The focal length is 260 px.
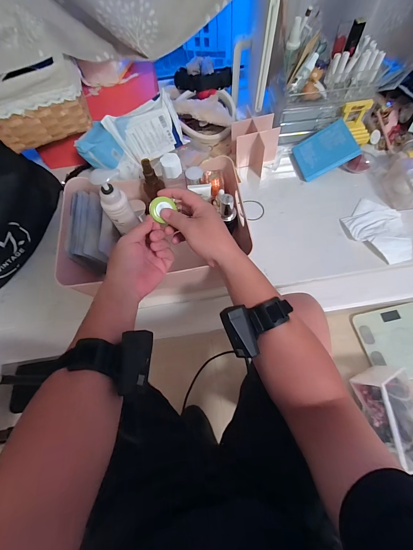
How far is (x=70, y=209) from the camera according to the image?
504 mm

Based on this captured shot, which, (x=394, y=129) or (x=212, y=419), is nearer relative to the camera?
(x=394, y=129)

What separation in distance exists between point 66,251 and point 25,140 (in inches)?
11.88

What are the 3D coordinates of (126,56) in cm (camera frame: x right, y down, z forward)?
(-19.9, -54.6, 62.3)

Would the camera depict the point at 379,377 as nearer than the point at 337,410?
No

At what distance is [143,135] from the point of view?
60.7 centimetres

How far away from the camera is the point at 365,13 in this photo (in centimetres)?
55.5

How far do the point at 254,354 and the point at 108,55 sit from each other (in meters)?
0.721

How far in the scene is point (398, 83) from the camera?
702 mm

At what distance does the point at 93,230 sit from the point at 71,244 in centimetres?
4.8

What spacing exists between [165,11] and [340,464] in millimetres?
835

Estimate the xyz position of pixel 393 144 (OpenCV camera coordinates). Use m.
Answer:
(0.499, -0.350, 0.681)

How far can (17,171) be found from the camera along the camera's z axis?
1.688 ft

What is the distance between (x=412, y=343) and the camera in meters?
1.041

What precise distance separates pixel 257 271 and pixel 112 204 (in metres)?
0.271

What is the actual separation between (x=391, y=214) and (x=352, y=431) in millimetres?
501

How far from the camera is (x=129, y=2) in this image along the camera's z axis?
49.8 cm

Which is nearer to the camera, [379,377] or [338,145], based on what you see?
[338,145]

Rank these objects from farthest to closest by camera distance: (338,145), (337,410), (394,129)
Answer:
(394,129) → (338,145) → (337,410)

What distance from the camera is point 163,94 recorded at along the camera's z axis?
0.570 metres

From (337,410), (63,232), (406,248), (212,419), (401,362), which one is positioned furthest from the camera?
(401,362)

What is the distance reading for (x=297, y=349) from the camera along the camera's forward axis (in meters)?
0.351

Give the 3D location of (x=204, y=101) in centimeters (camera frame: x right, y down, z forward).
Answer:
(-0.6, -44.1, 63.9)
